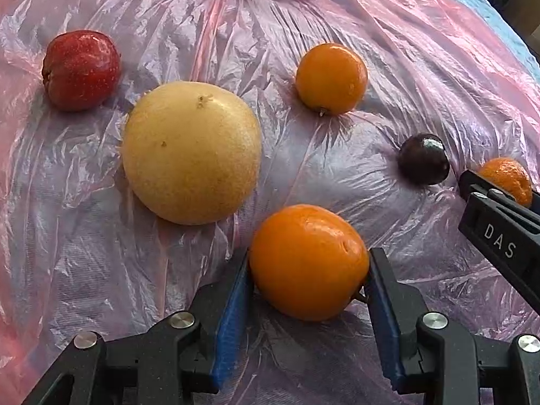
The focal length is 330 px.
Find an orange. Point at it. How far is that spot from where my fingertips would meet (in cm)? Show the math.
Where the fingertips would meet: pixel (304, 258), depth: about 13.1 cm
Orange: pixel (308, 257), depth: about 9.7 cm
Ahead = object depth - fingertip depth = 9.7 - 13.1 = -3.4 cm
Right of the fingertips: about 0.1 cm
Down from the fingertips: about -0.9 cm
Total distance = sqrt(ahead^2 + right^2 + down^2) = sqrt((-3.4)^2 + 0.1^2 + (-0.9)^2) = 3.5 cm
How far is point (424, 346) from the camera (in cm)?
7.1
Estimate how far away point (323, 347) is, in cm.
10.5
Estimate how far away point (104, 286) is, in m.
0.083
